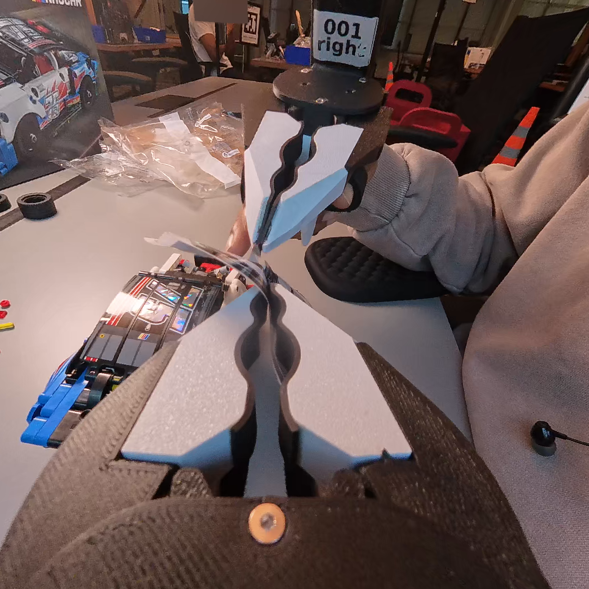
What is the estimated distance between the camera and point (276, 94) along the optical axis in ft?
0.679

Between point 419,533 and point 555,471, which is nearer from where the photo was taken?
point 419,533

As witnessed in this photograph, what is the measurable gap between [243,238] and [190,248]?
0.291ft

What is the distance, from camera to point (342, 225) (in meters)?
0.513

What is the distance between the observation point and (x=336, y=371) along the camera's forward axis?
3.37 inches

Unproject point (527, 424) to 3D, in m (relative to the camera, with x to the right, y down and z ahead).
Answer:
(0.162, 0.093, 0.226)

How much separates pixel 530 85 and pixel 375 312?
3.293 feet

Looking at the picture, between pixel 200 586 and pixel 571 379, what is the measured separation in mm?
266

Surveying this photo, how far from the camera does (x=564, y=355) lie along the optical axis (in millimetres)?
229

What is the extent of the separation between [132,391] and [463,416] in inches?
10.94

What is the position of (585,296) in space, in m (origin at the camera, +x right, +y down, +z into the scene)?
(0.203, 0.003, 0.237)

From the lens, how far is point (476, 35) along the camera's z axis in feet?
18.107

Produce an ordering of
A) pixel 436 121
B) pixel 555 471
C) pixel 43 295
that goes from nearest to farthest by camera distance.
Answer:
pixel 555 471 → pixel 43 295 → pixel 436 121

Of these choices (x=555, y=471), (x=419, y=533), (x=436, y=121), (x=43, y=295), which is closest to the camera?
(x=419, y=533)

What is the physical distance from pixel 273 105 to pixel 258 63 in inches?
109.62

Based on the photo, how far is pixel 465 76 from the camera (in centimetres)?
423.6

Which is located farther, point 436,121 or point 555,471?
point 436,121

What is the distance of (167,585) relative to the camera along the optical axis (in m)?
0.039

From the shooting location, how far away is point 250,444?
2.94 inches

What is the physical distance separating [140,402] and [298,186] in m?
0.127

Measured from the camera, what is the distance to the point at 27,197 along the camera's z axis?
41.8cm

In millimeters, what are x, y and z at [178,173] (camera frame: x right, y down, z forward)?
(-198, -199, 507)

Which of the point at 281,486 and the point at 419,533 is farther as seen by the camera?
the point at 281,486
